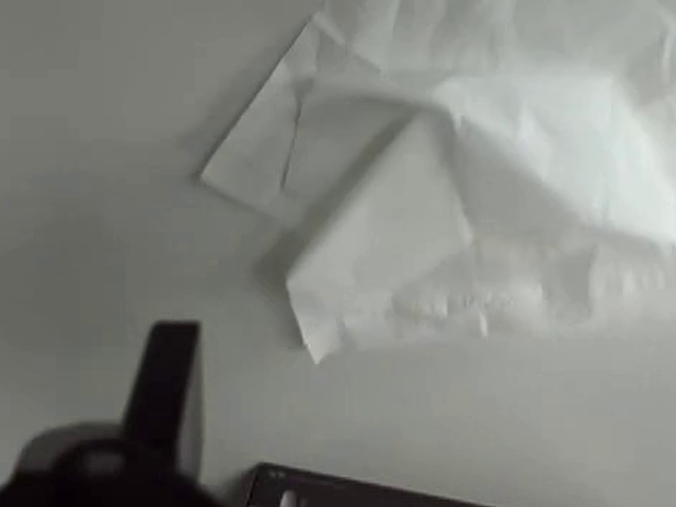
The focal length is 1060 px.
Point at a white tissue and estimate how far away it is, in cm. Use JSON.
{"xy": [514, 136], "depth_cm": 48.3}
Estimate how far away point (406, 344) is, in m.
0.605
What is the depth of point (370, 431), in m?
0.647
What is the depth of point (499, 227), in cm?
54.3
